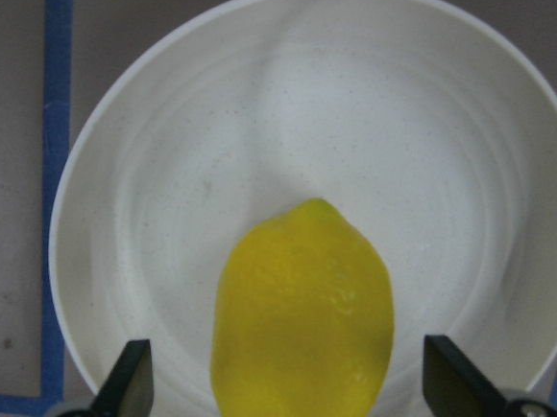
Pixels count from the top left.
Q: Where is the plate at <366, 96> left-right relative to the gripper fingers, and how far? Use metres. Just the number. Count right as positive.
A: 0.032
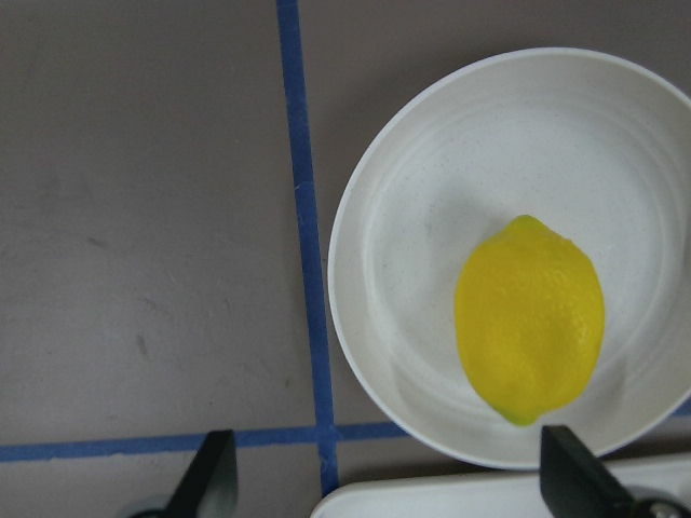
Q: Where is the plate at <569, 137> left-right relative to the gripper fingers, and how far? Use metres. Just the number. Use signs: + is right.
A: 0.095
